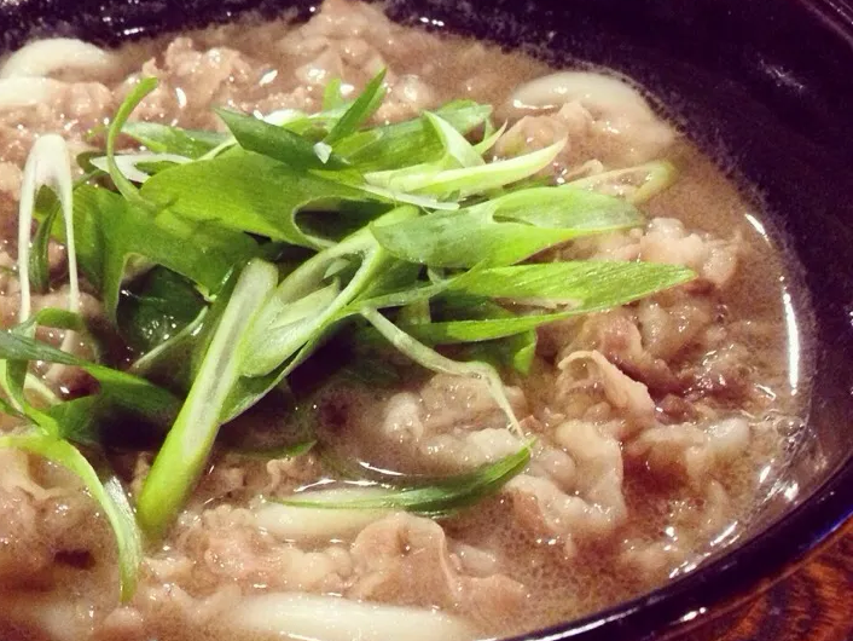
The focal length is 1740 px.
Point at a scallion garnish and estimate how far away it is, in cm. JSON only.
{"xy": [280, 284], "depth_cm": 25.9}
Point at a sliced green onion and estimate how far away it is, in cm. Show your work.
Pixel: (204, 402)
Endpoints: (149, 537), (265, 261)
Span in pixels = √((265 - 149)² + (537 - 261)²) = 299 px
Physical span ≈ 4.3 cm
Depth = focal length · physical span / span in pixels = 1740 · 4.3 / 299 = 25.0 cm
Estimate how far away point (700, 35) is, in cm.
29.4
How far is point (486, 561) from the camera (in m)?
0.24
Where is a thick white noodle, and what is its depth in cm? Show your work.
Pixel: (346, 627)
Endpoints: (222, 617), (476, 636)
Span in pixels = √((476 - 222)² + (636 - 617)²) = 255 px
Physical span ≈ 3.5 cm
Depth = focal length · physical span / span in pixels = 1740 · 3.5 / 255 = 23.9 cm
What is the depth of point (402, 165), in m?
0.28
